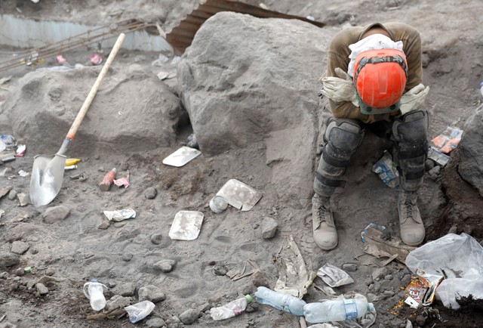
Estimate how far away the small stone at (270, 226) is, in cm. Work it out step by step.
Edge pixels: (268, 216), (268, 239)
Physical size ≈ 15.9 cm
Apparent size = 239 − 216 = 23 px
Focal length ≈ 540 px
Depth = focal length × physical size / apparent size = 540 × 15.9 / 23 = 373.3 cm
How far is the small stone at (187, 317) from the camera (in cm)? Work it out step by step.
Edge pixels: (180, 321), (198, 310)
Physical size ≈ 12.6 cm
Apparent size = √((198 − 180)² + (321 − 310)²) = 21 px
Depth = focal length × physical size / apparent size = 540 × 12.6 / 21 = 324.0 cm
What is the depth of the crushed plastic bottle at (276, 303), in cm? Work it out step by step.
Edge pixels: (254, 293), (304, 309)
Physical size ≈ 31.7 cm
Apparent size = √((304 − 254)² + (309 − 293)²) = 52 px
Depth = focal length × physical size / apparent size = 540 × 31.7 / 52 = 329.2 cm
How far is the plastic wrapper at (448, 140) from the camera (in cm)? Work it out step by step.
Edge pixels: (437, 150), (461, 129)
Physical size ≈ 25.1 cm
Apparent size = √((461 − 437)² + (150 − 129)²) = 32 px
Depth = focal length × physical size / apparent size = 540 × 25.1 / 32 = 423.6 cm
